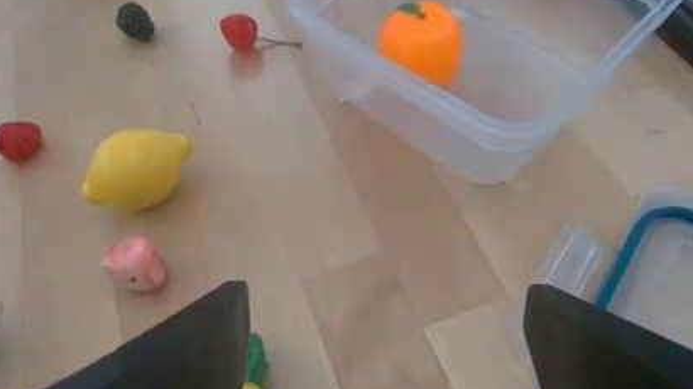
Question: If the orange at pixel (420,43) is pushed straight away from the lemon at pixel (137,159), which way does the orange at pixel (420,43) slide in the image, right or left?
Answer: right

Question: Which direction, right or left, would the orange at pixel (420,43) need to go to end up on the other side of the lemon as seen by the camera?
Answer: left

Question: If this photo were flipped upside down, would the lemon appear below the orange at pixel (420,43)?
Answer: no

